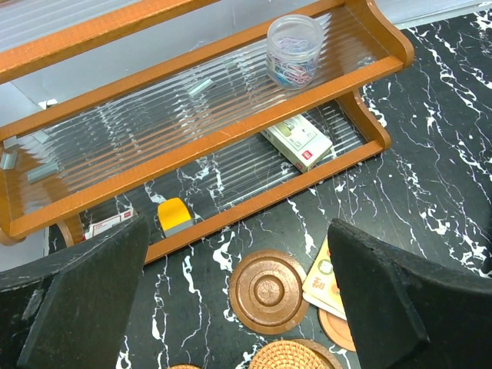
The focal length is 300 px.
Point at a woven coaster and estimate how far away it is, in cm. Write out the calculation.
Pixel: (279, 354)
Edge pixels: (256, 354), (316, 354)
Span in pixels = 316 - 256 = 60 px
Physical span ≈ 7.2 cm
Distance = focal length · physical span / span in pixels = 300 · 7.2 / 60 = 36.0 cm
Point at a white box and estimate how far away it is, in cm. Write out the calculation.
Pixel: (300, 141)
Edge pixels: (283, 154), (312, 124)
Span in pixels = √((312 - 283)² + (154 - 124)²) = 42 px
Physical span ≈ 6.4 cm
Distance = focal length · physical span / span in pixels = 300 · 6.4 / 42 = 45.7 cm
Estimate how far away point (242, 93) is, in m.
0.352
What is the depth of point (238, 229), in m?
0.448
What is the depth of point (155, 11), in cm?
21.6
